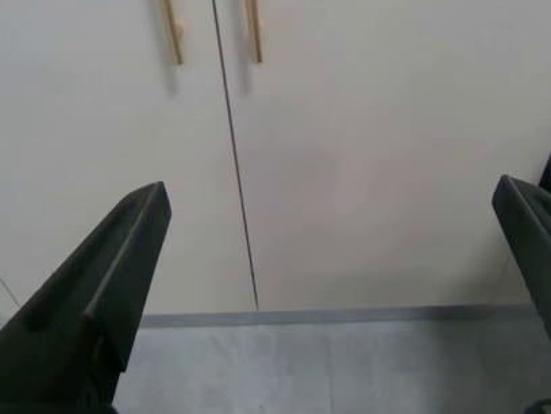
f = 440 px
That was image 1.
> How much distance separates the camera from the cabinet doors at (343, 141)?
51.2 centimetres
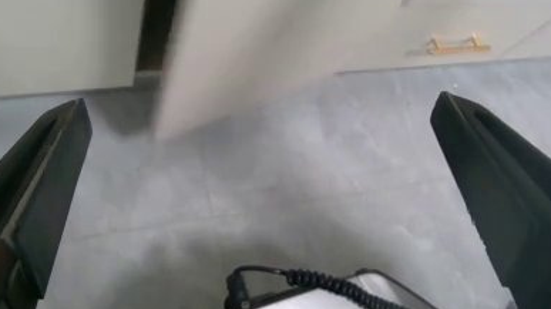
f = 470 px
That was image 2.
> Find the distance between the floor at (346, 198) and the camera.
93.7 centimetres
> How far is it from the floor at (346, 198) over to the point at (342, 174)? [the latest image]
5.1 centimetres
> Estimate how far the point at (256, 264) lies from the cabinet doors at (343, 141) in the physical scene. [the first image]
23.6 centimetres
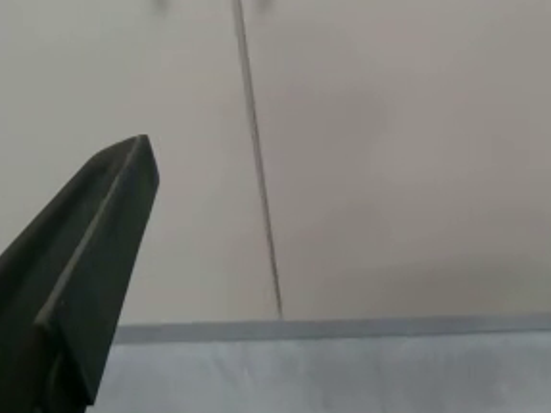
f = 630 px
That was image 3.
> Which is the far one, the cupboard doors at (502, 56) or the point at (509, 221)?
the point at (509, 221)
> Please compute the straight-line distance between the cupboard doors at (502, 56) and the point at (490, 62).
1.0 centimetres
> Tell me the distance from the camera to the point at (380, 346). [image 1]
77.0 centimetres
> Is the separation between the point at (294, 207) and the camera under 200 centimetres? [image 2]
yes
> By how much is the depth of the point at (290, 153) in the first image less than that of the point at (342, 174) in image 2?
43.6 centimetres
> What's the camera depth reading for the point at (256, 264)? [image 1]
64.7 centimetres
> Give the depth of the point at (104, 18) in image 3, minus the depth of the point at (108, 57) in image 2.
-15.5 centimetres
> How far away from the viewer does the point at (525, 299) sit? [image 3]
69.1 centimetres
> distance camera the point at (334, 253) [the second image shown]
88.3 centimetres
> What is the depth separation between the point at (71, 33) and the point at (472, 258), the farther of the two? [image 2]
42.8 centimetres
